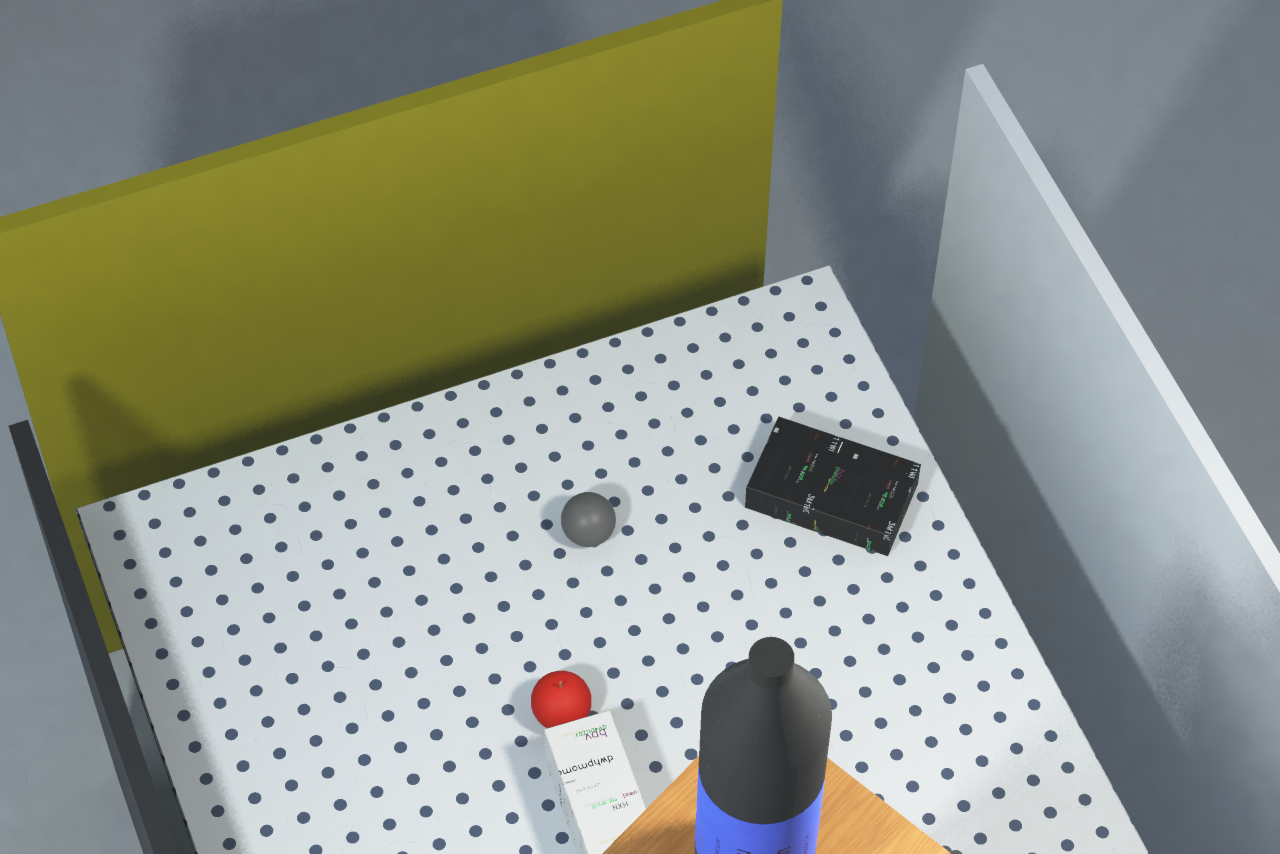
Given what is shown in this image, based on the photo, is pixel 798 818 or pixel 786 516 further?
pixel 786 516

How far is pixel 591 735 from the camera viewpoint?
2.862 metres

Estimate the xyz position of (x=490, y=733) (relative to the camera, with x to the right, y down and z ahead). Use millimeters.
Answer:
(-148, 304, 2941)

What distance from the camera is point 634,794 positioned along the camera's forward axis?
282.8 centimetres

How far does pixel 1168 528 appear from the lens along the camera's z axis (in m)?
2.952

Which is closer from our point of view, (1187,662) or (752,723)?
(752,723)

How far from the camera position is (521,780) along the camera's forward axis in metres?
2.913

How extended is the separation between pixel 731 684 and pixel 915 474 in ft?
3.709

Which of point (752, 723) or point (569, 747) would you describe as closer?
point (752, 723)

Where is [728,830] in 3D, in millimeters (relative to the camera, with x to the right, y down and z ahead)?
(61, 279, 2054)

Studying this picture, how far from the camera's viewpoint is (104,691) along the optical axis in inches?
109.52

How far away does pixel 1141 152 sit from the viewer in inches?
162.77

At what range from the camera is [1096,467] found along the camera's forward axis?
3.090 m

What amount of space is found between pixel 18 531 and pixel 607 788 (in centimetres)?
123.7

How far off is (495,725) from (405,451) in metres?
0.341

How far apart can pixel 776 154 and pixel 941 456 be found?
2.339 ft

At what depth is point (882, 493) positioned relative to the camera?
3.051 m

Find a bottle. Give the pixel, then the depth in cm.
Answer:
[762,756], 196.1 cm
